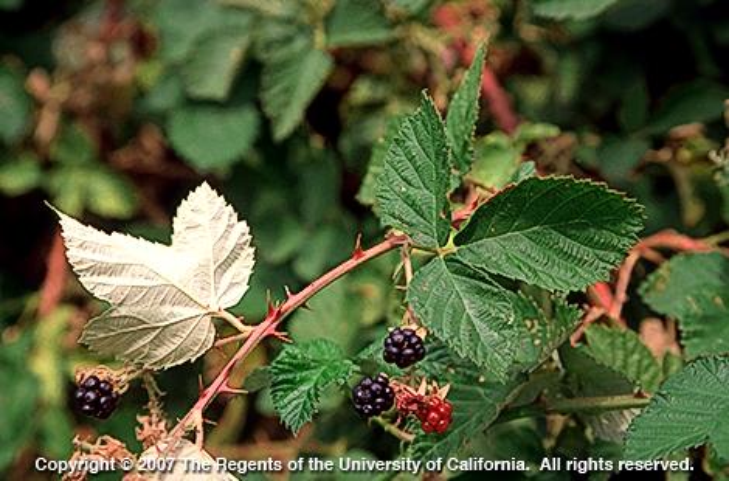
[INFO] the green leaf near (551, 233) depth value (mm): 598
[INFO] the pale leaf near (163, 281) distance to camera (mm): 596
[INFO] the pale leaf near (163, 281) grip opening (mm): 68
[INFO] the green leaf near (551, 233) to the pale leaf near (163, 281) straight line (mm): 133
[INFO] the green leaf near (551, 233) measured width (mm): 38
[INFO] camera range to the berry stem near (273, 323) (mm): 596
